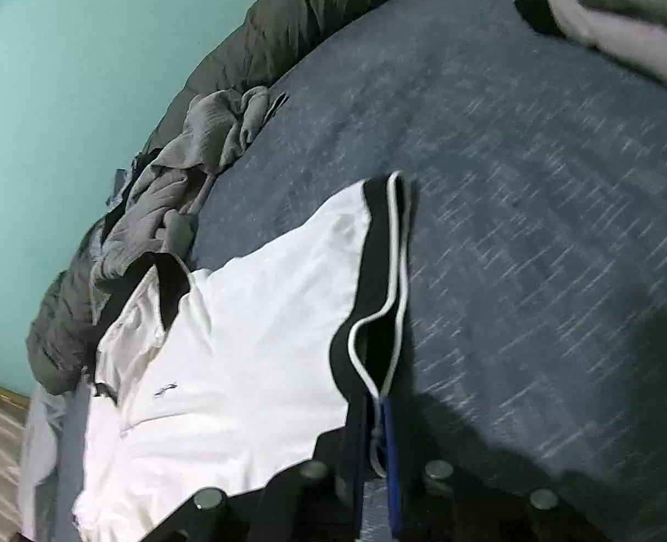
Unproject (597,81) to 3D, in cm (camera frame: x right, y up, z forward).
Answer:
(13.8, 11.3, 12.2)

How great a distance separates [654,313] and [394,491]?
95 mm

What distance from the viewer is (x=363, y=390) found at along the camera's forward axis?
11.8cm

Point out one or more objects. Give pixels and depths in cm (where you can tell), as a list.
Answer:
- white polo shirt [240, 358]: 19.4 cm
- dark puffy duvet [318, 1]
- sleeve hem [379, 291]: 14.7 cm
- crumpled grey garment [182, 182]: 52.8 cm
- teal wall [43, 78]

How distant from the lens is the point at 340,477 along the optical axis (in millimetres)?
73

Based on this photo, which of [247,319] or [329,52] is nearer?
[247,319]

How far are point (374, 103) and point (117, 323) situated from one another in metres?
0.398

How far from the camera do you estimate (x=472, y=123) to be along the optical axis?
17.5cm

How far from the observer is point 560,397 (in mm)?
82

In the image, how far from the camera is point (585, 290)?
0.300ft

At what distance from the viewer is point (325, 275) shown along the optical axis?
0.587 feet

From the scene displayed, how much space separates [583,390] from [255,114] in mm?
571

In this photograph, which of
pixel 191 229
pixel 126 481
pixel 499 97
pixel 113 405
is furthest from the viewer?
pixel 191 229

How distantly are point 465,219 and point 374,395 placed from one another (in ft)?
0.289

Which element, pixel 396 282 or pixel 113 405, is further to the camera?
pixel 113 405

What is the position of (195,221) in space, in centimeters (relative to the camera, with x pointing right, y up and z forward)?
(-21.7, 8.1, 49.8)

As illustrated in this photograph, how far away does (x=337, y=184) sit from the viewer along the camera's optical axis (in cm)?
23.7

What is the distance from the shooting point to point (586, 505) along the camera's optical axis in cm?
5.7
